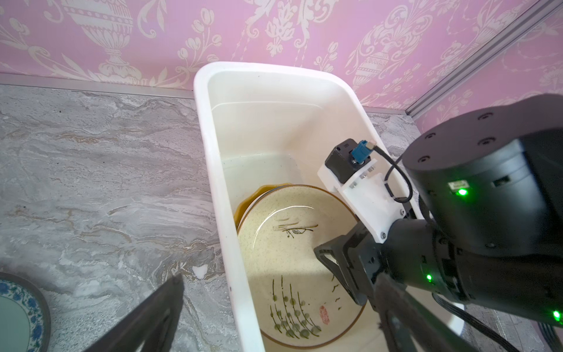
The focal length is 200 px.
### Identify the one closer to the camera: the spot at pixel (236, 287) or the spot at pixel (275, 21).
The spot at pixel (236, 287) sits closer.

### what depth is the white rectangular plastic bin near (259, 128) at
The depth is 0.341 m.

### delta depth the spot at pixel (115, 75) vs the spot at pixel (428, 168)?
It's 0.265 m farther away.

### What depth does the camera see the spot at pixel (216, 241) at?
Looks like 0.316 m.

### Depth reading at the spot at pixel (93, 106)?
Roughly 0.339 m.

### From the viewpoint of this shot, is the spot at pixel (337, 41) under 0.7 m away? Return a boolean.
true

